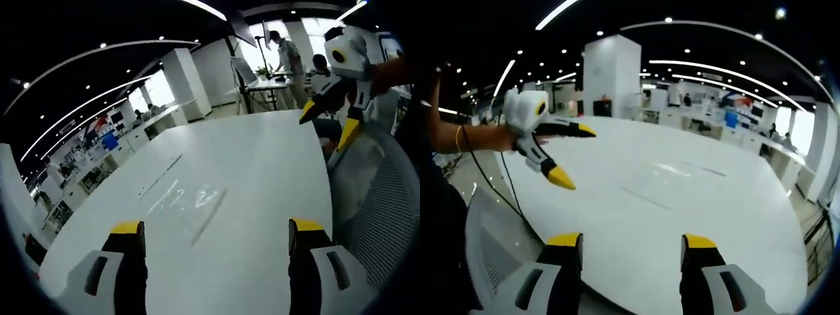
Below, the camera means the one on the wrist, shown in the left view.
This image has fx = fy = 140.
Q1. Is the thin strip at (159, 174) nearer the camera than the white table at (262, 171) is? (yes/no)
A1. No.

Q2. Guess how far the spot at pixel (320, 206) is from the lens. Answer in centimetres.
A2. Approximately 21.3 cm.

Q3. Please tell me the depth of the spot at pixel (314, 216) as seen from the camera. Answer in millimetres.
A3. Approximately 204 mm.

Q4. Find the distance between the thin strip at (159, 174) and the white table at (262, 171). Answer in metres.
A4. Approximately 0.416 m.

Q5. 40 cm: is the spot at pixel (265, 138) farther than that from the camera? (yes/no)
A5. Yes.

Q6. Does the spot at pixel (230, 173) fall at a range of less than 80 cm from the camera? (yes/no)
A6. Yes.

